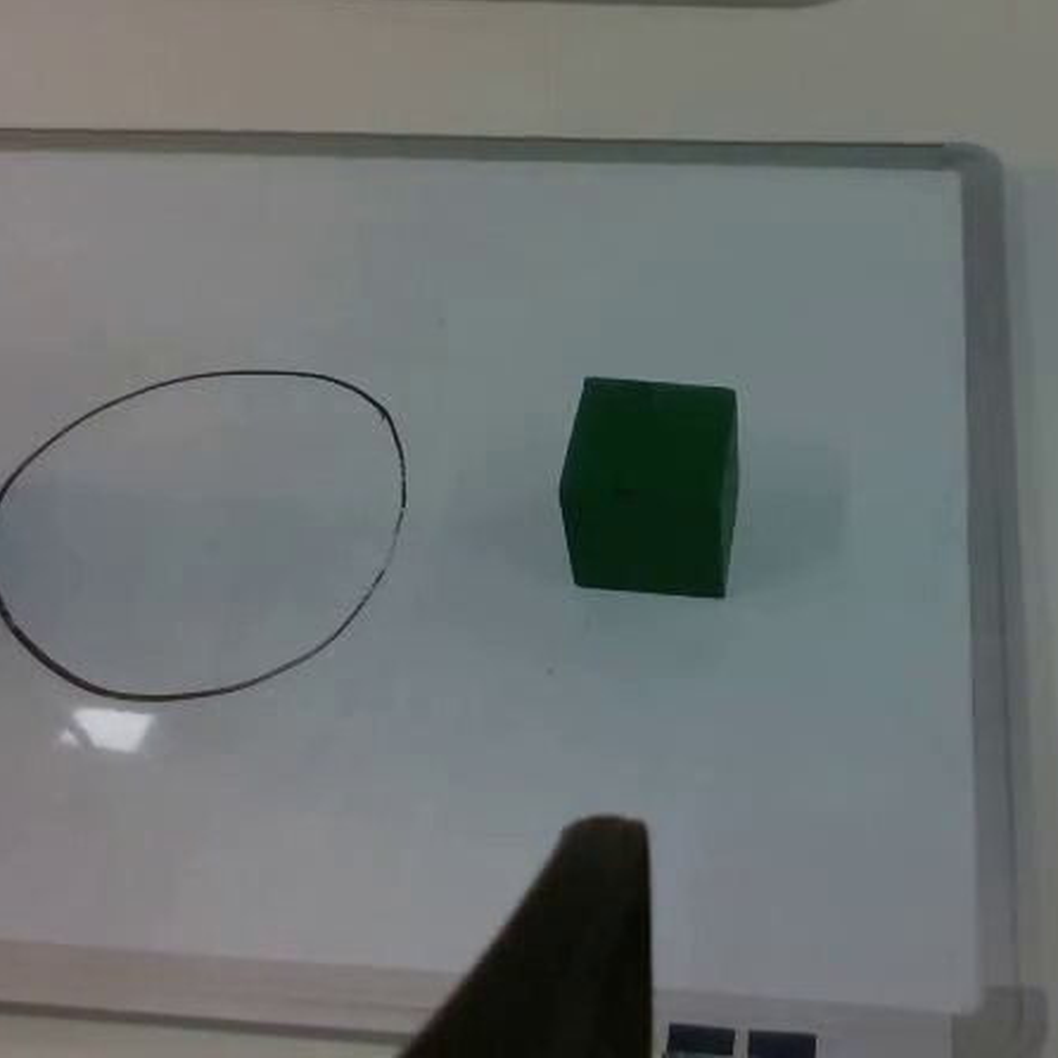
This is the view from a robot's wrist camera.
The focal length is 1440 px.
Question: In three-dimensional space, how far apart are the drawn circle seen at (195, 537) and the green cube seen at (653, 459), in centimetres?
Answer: 17.1 cm

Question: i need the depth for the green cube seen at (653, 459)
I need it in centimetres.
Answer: 43.9 cm

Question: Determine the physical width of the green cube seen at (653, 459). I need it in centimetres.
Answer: 5.4 cm

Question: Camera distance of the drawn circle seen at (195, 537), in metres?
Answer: 0.498 m

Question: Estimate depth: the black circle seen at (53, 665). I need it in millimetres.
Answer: 466 mm

